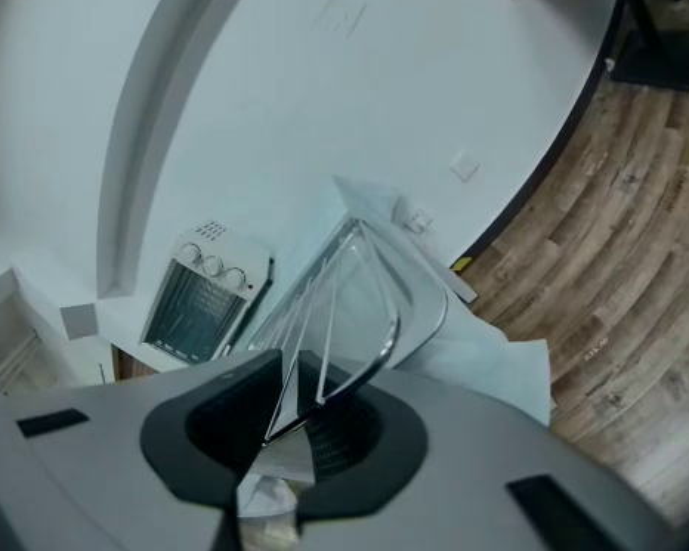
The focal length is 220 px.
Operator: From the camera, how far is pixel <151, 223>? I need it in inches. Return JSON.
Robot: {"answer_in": 27.1}
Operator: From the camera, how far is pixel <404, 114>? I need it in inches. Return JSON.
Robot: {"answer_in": 23.0}
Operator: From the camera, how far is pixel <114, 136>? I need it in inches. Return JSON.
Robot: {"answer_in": 15.0}
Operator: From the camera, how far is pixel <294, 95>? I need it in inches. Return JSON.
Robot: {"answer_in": 20.4}
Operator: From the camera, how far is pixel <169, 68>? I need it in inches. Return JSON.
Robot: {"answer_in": 15.3}
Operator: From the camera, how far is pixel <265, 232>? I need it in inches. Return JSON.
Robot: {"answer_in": 30.2}
